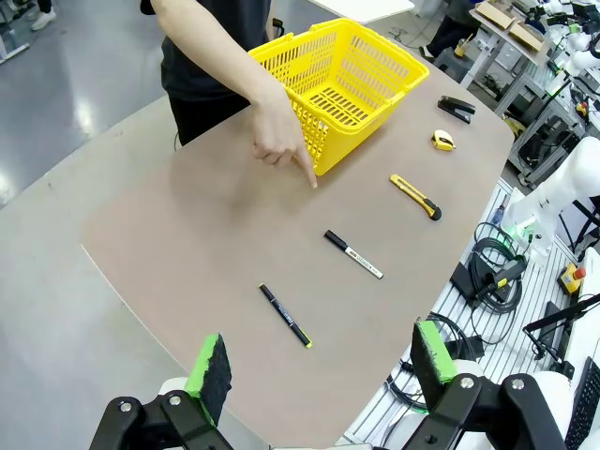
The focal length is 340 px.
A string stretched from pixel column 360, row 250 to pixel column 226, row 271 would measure 0.25 metres.
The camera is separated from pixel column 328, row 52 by 0.75 metres.
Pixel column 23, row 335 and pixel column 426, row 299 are 1.60 metres apart.
